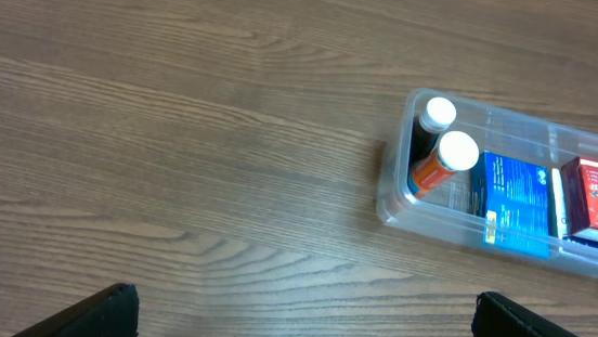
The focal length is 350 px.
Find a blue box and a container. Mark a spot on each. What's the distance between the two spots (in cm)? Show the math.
Blue box: at (509, 180), depth ≈ 41.2 cm
Container: at (543, 142), depth ≈ 39.2 cm
Offset in the image plane ≈ 5.1 cm
Depth offset = 41.2 − 39.2 = 2.0 cm
Total distance = √(offset in the image plane² + depth offset²) = √(5.1² + 2.0²) = 5.5 cm
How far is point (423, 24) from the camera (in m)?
0.534
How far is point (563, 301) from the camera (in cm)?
40.7
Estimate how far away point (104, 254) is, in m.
0.350
